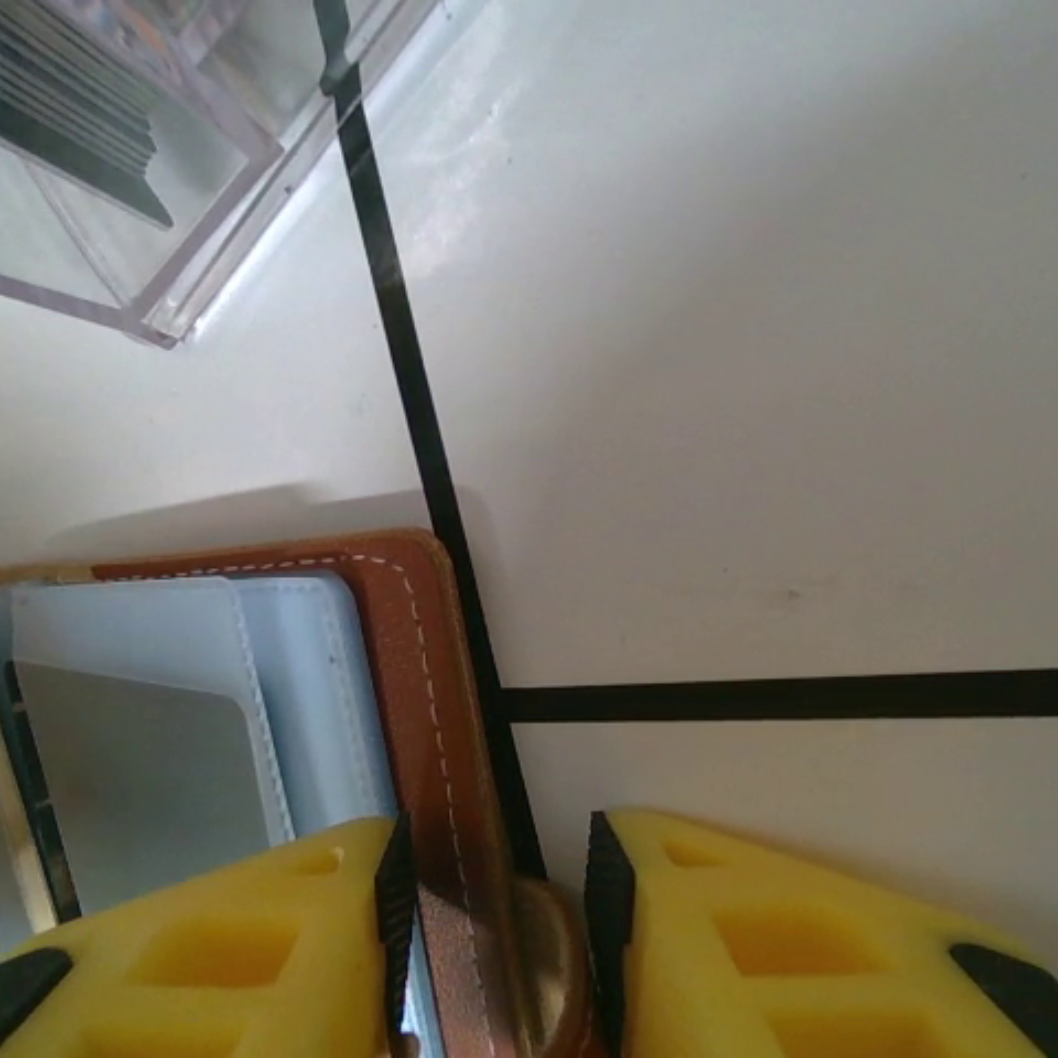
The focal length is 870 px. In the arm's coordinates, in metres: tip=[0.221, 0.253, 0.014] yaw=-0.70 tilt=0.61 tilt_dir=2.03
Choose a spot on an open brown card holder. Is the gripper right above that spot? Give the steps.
Open brown card holder: pixel (419, 662)
Going straight down, the gripper lands at: (503, 859)
Error right in the picture: about -0.009 m
Error up in the picture: about 0.021 m
Picture right, in the arm's axes = (cos(yaw), sin(yaw)) = (cos(-0.70), sin(-0.70)) = (0.765, -0.644)
Picture up, in the arm's axes = (-sin(yaw), cos(yaw)) = (0.644, 0.765)
Move = error right * picture right + error up * picture up = -0.009 * (0.765, -0.644) + 0.021 * (0.644, 0.765) = (0.007, 0.022) m
Goal = tip + move = (0.221, 0.253) + (0.007, 0.022) = (0.228, 0.275) m
Distance to move = sqrt(0.007^2 + 0.022^2) = 0.023 m
Lined up (within 0.02 m)? 0.023 >= 0.02, so no
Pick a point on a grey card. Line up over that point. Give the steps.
Grey card: pixel (144, 772)
Going straight down, the gripper lands at: (503, 859)
Error right in the picture: about -0.050 m
Error up in the picture: about 0.001 m
Picture right, in the arm's axes = (cos(yaw), sin(yaw)) = (cos(-0.70), sin(-0.70)) = (0.765, -0.644)
Picture up, in the arm's axes = (-sin(yaw), cos(yaw)) = (0.644, 0.765)
Move = error right * picture right + error up * picture up = -0.050 * (0.765, -0.644) + 0.001 * (0.644, 0.765) = (-0.038, 0.033) m
Goal = tip + move = (0.221, 0.253) + (-0.038, 0.033) = (0.183, 0.286) m
Distance to move = sqrt((-0.038)^2 + 0.033^2) = 0.050 m
Lined up before the move (within 0.02 m)? 0.050 >= 0.02, so no
